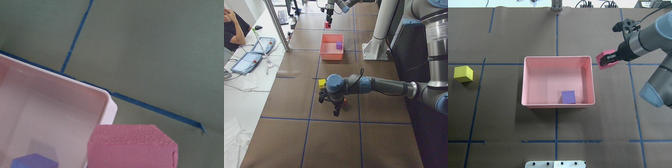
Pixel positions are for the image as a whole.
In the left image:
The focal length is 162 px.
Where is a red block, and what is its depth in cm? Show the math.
Pixel: (133, 147)
Endpoints: (87, 146), (177, 146)
Size in the image = 177 − 87 = 90 px
Physical size ≈ 4.2 cm
Distance from the camera = focal length × physical size / size in the image = 162 × 4.2 / 90 = 7.6 cm
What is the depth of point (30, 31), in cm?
43.4
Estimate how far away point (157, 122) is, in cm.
31.0
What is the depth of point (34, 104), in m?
0.374
